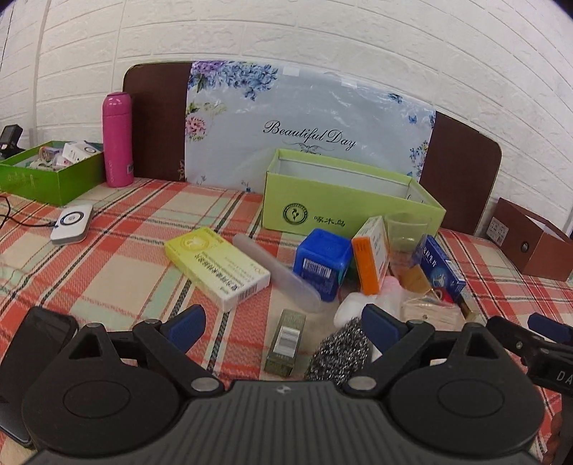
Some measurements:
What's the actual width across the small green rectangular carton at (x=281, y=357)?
2.3 centimetres
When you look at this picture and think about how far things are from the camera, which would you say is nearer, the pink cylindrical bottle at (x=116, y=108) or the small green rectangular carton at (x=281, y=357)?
The small green rectangular carton
